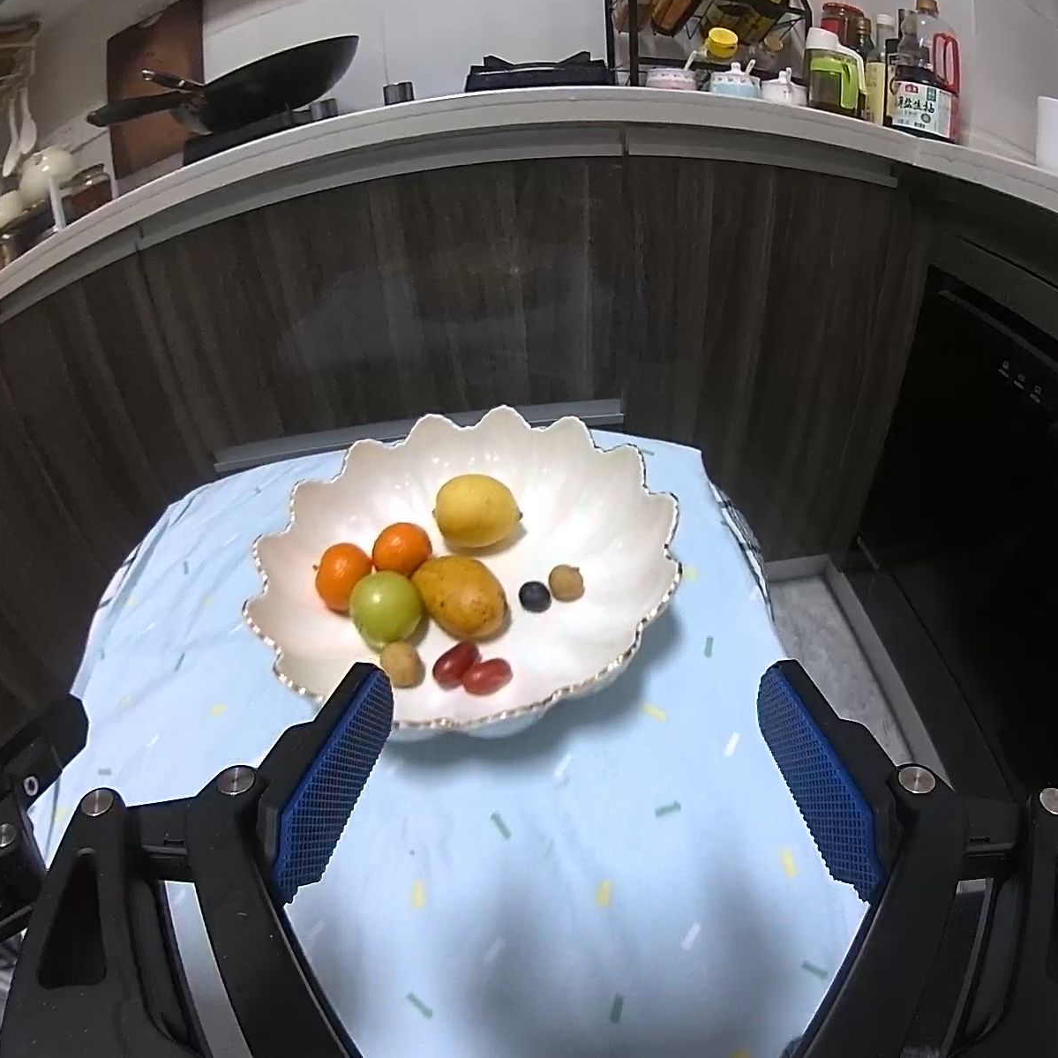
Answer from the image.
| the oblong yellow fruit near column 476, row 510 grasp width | 0.058 m |
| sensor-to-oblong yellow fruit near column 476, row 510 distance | 0.380 m |
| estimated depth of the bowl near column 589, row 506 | 0.415 m |
